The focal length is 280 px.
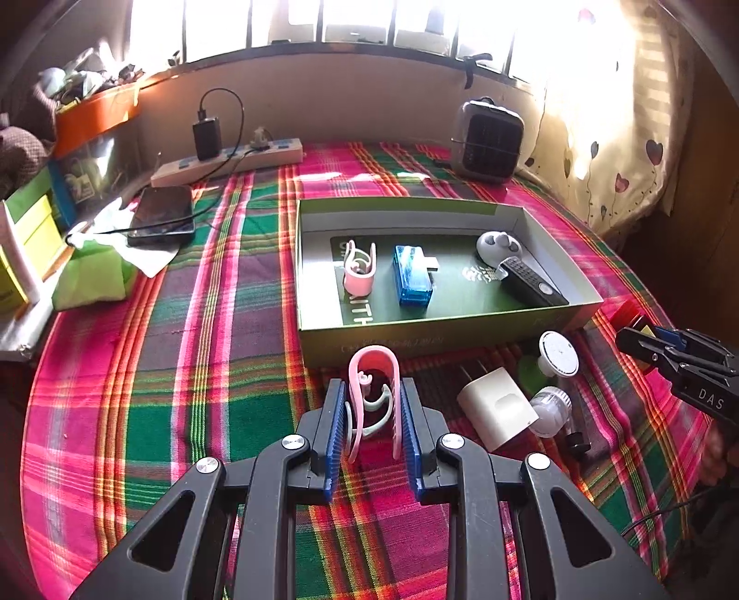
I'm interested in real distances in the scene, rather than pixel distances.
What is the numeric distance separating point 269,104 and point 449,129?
0.39 m

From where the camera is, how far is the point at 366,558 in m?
0.10

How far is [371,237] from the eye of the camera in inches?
10.02

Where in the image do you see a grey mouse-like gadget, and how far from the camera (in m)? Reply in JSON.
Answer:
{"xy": [499, 247], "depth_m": 0.237}

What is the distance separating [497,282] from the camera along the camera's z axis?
0.759 ft

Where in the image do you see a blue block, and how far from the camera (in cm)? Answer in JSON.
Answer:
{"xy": [412, 282], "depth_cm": 19.6}

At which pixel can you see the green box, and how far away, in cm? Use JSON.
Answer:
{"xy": [324, 333], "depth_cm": 14.0}

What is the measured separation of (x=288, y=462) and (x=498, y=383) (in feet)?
0.40

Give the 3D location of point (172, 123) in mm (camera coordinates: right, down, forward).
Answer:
(-405, -391, 382)

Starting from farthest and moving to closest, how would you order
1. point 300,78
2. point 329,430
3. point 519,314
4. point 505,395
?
point 300,78 > point 519,314 > point 505,395 > point 329,430

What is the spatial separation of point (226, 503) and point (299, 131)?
600 mm

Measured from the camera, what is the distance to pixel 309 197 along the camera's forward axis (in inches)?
11.97

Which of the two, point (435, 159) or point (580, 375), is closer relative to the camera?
point (580, 375)

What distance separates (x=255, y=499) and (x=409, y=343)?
0.398 ft

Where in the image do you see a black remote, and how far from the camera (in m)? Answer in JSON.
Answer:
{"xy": [531, 282], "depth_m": 0.202}

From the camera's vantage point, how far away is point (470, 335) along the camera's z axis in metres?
0.17

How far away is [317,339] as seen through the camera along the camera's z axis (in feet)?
0.47

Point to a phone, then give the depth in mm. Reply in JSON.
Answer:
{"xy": [162, 215], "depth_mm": 238}

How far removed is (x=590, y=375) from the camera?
0.570ft

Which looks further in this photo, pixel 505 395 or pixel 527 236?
pixel 527 236

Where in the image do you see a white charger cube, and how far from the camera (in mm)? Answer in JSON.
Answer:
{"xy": [497, 409], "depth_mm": 134}

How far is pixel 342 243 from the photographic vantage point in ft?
0.80

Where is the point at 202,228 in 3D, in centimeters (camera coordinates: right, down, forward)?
(-17.6, -9.0, 25.5)
